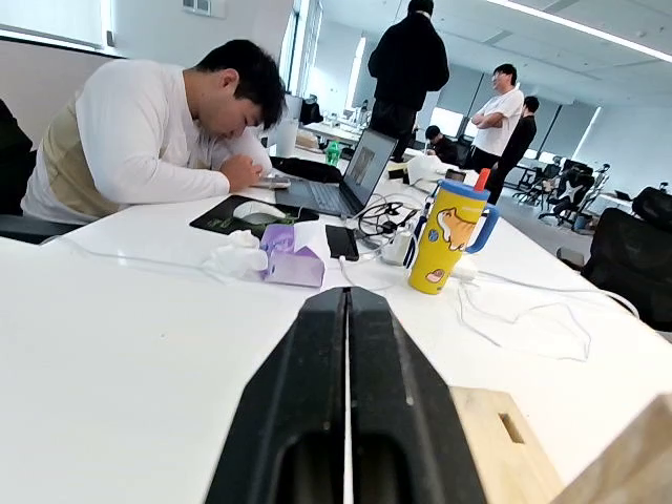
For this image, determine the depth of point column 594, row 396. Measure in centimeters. 45.7 cm
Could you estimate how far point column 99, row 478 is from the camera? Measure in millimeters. 231 mm
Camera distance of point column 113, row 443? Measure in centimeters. 25.5 cm
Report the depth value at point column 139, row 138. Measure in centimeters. 66.7 cm
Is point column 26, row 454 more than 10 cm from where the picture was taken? yep
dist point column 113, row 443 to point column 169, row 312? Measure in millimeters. 178 mm
